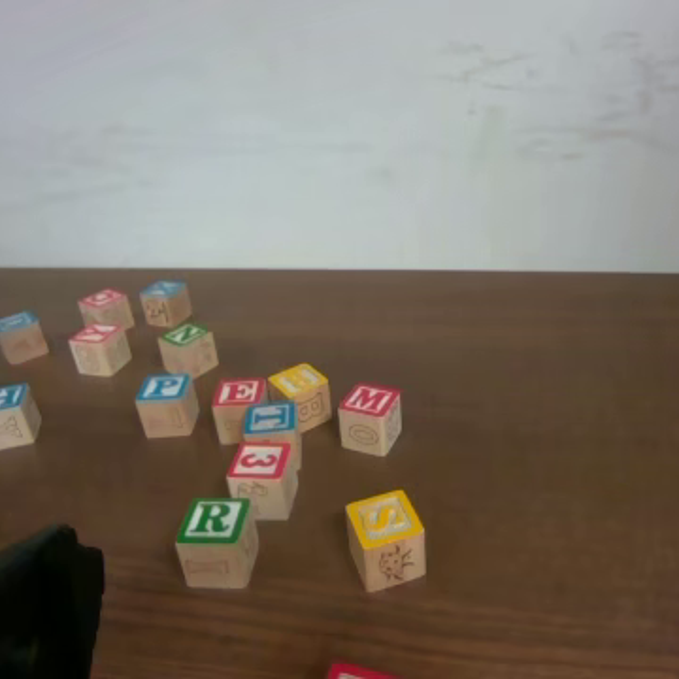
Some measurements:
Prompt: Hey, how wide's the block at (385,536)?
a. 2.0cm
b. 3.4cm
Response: b.

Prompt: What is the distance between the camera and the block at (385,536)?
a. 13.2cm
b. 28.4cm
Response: b.

